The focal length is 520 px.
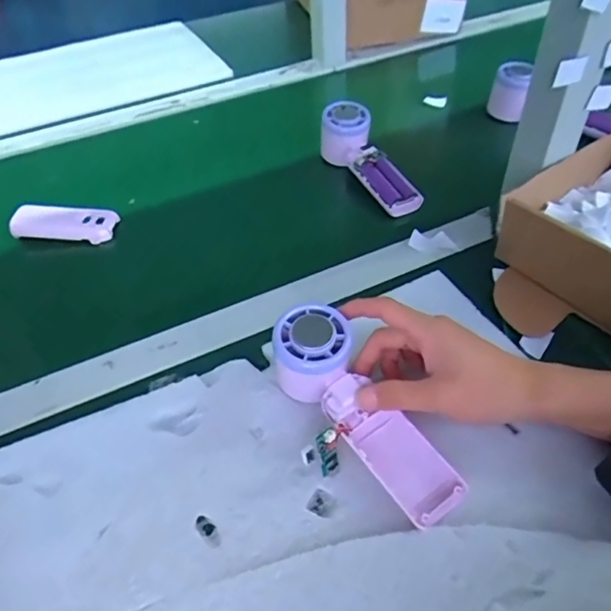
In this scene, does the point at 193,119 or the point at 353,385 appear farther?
the point at 193,119

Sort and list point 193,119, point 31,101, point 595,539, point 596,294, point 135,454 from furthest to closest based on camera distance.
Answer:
point 31,101
point 193,119
point 596,294
point 135,454
point 595,539

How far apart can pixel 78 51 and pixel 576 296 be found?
815mm

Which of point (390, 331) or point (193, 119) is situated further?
point (193, 119)

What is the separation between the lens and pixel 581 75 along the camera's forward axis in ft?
1.402

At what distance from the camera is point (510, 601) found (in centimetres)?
29.0

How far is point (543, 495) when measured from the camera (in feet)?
1.092

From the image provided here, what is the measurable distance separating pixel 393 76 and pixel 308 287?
564 millimetres

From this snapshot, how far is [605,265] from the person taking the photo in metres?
0.401

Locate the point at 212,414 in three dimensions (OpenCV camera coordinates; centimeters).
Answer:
(-7.0, 8.2, 38.9)

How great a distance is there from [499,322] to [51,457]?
358 mm

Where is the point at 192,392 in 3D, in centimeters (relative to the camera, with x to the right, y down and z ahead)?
(-8.7, 6.8, 40.3)

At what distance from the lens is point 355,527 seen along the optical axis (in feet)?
1.073

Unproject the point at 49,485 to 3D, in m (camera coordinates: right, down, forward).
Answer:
(-0.173, 0.122, 0.353)

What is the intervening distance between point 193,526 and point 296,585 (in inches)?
3.02

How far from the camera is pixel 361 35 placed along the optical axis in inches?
40.20

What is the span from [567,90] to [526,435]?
28.9cm

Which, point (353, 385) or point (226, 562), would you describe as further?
point (353, 385)

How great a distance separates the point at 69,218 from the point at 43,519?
321mm

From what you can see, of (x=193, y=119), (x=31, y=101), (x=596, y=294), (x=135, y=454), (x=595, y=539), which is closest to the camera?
(x=595, y=539)

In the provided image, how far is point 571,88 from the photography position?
17.16 inches

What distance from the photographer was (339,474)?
356 millimetres

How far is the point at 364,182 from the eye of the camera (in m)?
0.574
